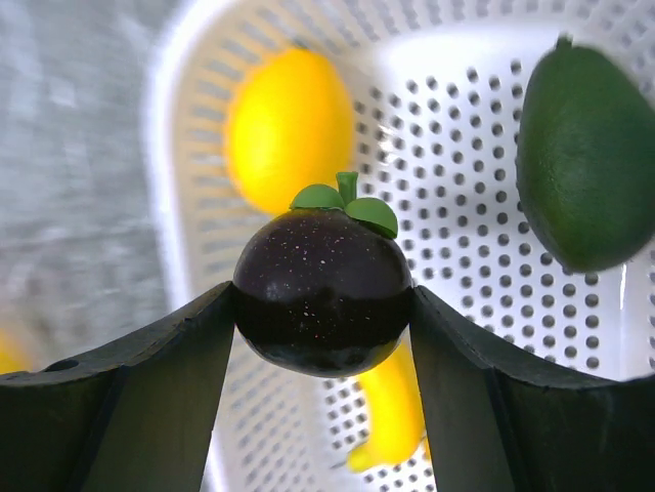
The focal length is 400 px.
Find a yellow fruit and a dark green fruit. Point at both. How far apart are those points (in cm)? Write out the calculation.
Yellow fruit: pixel (290, 127), depth ≈ 19.0 cm
Dark green fruit: pixel (585, 163), depth ≈ 16.0 cm
Difference in the image plane ≈ 12.4 cm
Depth difference = 19.0 − 16.0 = 3.0 cm
Straight-line distance = √(difference in the image plane² + depth difference²) = √(12.4² + 3.0²) = 12.8 cm
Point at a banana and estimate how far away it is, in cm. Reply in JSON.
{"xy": [390, 386], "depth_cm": 22.5}
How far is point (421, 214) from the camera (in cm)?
23.7
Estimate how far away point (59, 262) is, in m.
0.358
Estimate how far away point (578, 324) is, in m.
0.220
